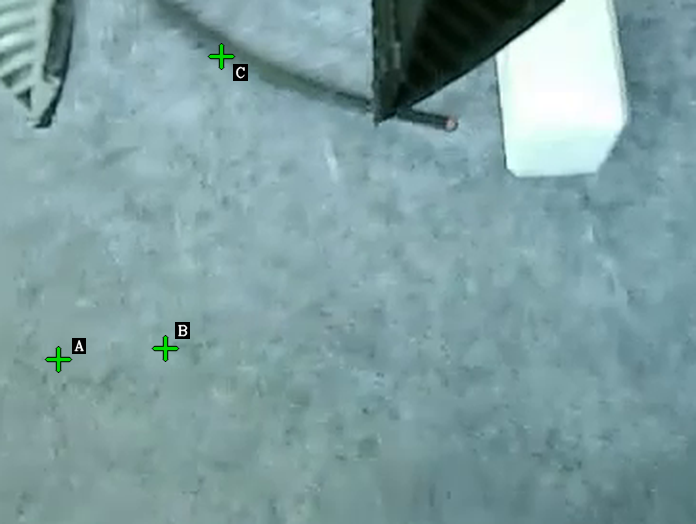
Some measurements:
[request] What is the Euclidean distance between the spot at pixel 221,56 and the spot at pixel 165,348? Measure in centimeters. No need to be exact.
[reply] 7 centimetres
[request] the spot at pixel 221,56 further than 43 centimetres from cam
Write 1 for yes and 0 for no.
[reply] 0
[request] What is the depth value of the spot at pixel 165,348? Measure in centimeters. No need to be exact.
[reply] 20 centimetres
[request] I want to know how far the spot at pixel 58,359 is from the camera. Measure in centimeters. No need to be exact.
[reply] 21 centimetres
